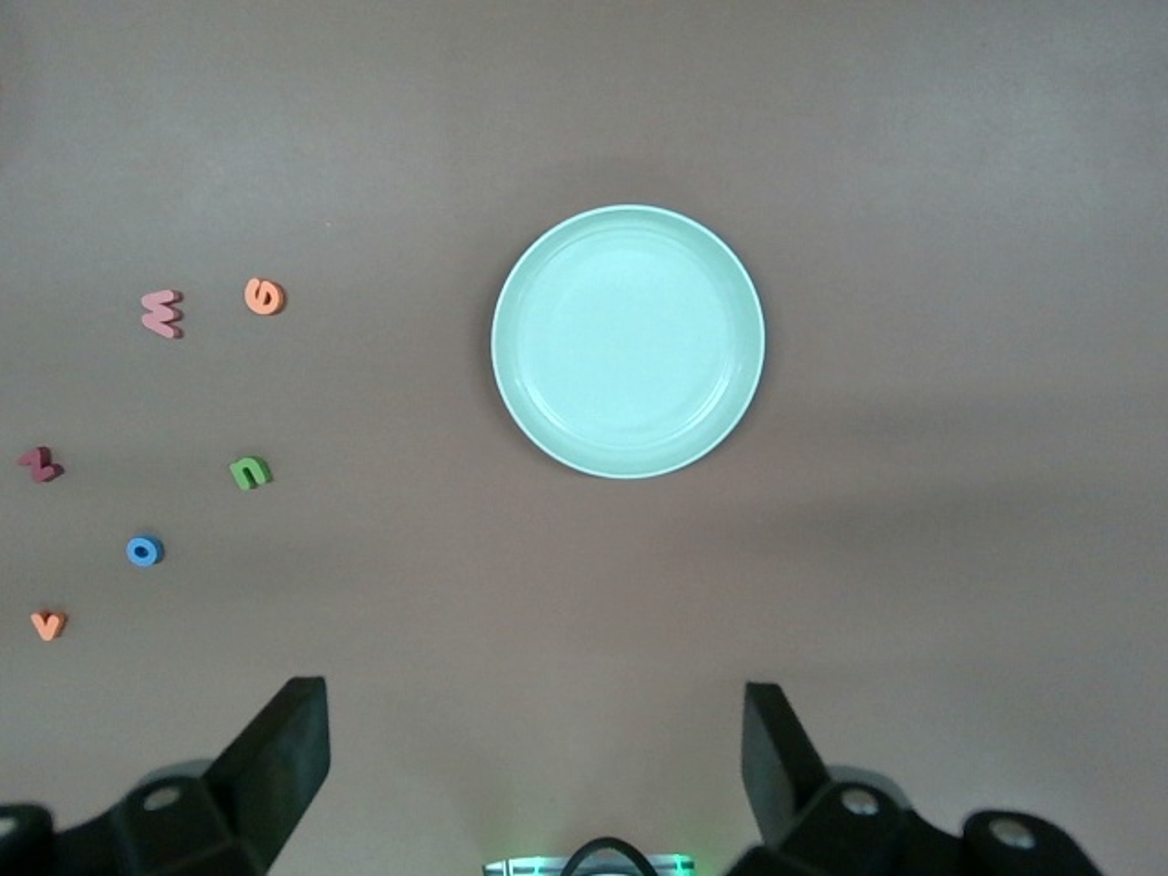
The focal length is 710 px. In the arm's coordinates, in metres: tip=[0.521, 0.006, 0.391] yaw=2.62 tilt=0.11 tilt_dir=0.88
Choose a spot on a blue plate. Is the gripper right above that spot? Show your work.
Blue plate: at (630, 333)
Going straight down, the gripper lands at: (578, 406)
Error right in the image ≈ 0.041 m
Error up in the image ≈ 0.056 m
Image right, in the arm's axes = (cos(yaw), sin(yaw)) = (cos(2.62), sin(2.62)) = (-0.867, 0.498)
Image up, in the arm's axes = (-sin(yaw), cos(yaw)) = (-0.498, -0.867)
Move = error right × image right + error up × image up = 0.041 × (-0.867, 0.498) + 0.056 × (-0.498, -0.867) = (-0.063, -0.028) m
Goal = tip + move = (0.521, 0.006) + (-0.063, -0.028) = (0.458, -0.022) m
Length of the move = √((-0.063)² + (-0.028)²) = 0.069 m
Lined up (within 0.02 m)? 0.069 ≥ 0.02, so no
